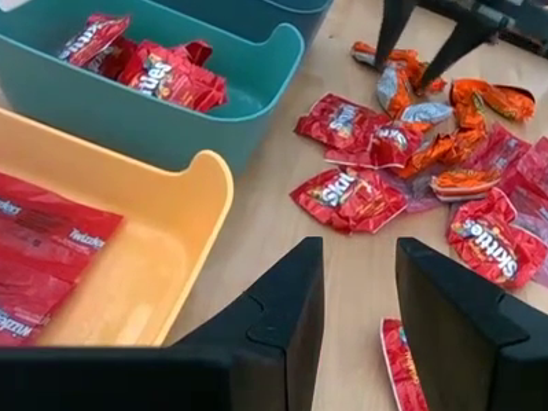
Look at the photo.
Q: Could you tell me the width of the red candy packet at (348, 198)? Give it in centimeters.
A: ~6.3 cm.
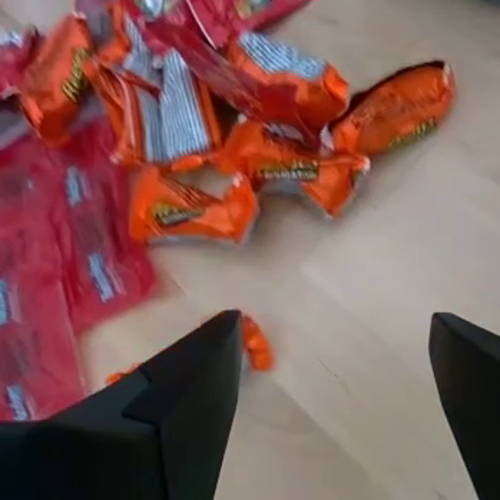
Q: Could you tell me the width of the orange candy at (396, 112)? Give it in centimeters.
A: ~3.1 cm.
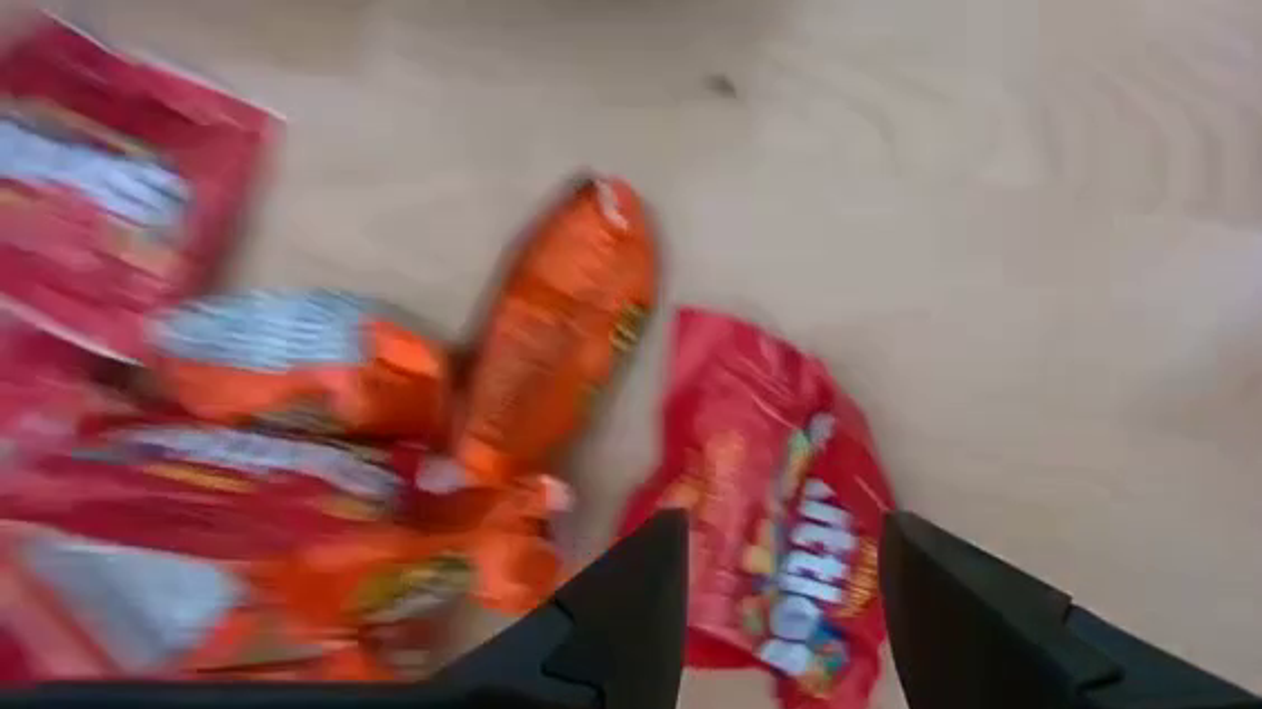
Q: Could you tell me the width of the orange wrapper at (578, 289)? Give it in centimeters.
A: ~2.8 cm.
